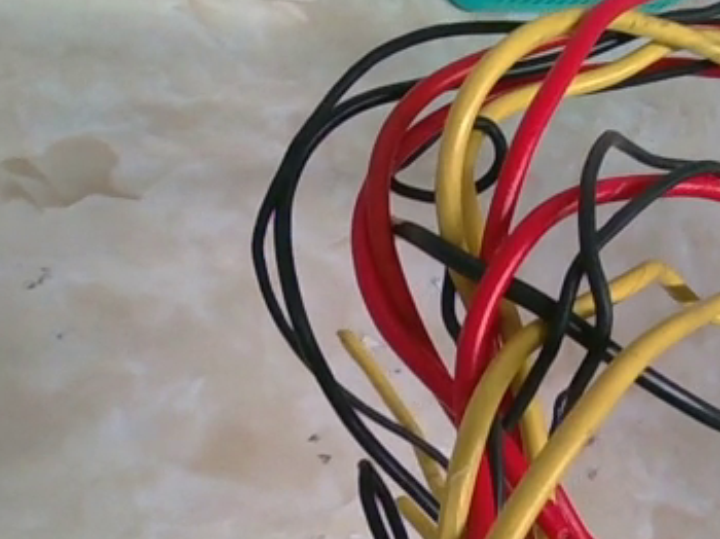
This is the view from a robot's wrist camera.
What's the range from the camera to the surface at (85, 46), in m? 0.331 metres.
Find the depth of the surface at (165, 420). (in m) 0.280 metres.
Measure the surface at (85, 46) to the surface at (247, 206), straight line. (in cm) 8.5 centimetres.
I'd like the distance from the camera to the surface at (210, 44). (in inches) 14.3 inches.
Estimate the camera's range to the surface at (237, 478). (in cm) 28.3 centimetres.
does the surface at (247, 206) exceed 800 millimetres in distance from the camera No.
